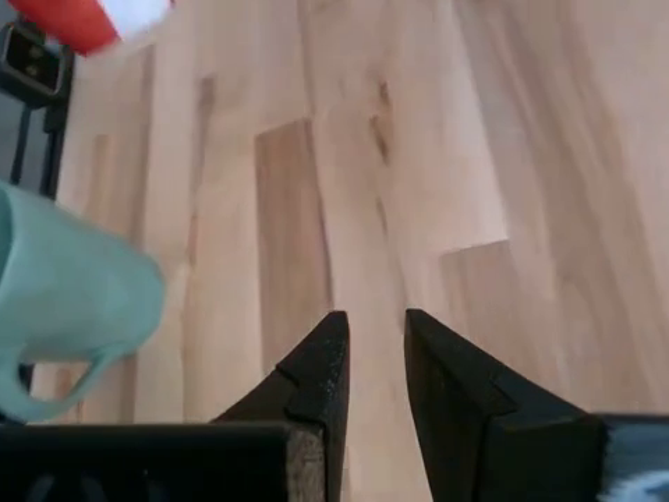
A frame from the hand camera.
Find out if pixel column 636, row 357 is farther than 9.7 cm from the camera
yes

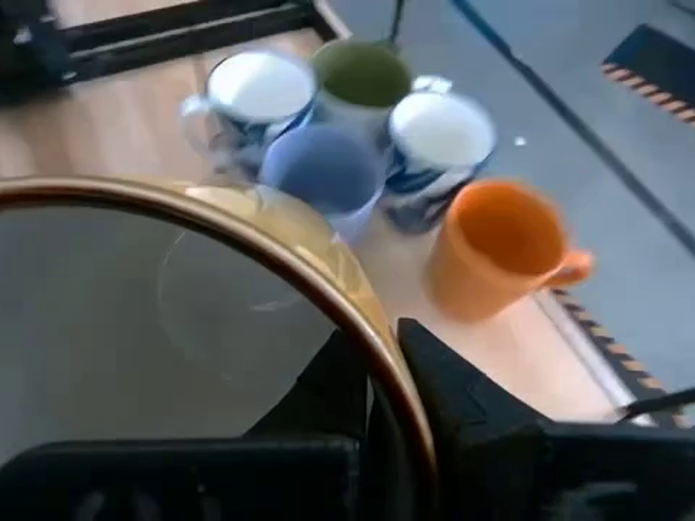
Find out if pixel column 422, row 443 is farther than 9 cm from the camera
no

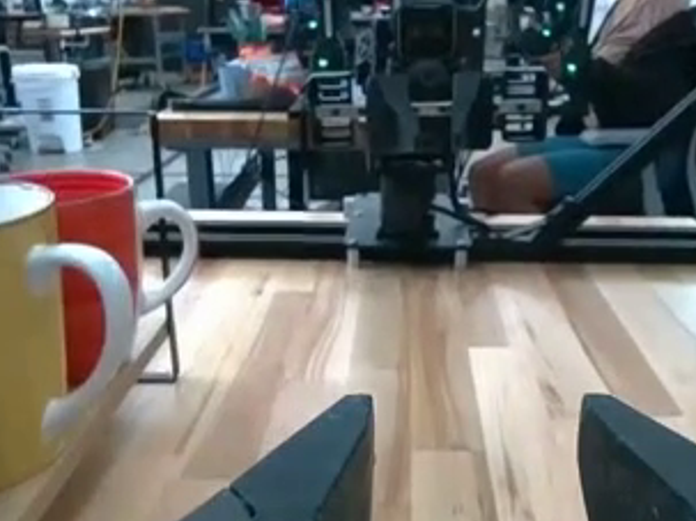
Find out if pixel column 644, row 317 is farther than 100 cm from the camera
no

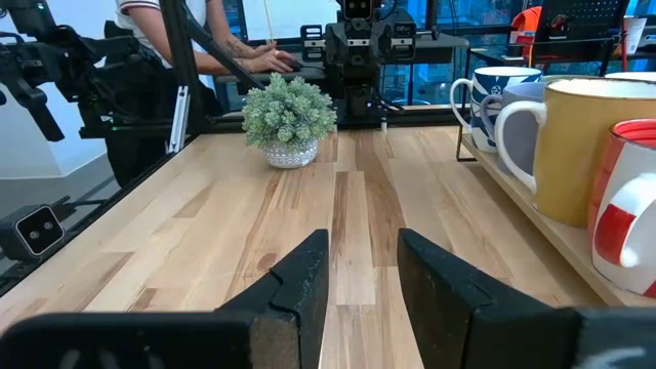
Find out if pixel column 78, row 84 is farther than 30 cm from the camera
yes

